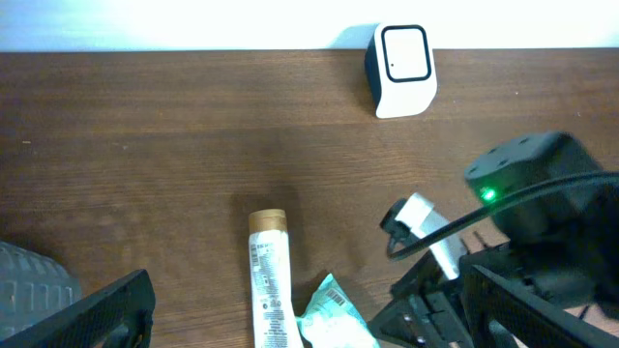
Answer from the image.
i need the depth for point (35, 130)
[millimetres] 430 millimetres
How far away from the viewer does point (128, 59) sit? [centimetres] 48.6 centimetres
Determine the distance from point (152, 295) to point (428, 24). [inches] 22.3 inches
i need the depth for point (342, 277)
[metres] 0.414 metres
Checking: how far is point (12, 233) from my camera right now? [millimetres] 381 millimetres
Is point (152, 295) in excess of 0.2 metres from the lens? no
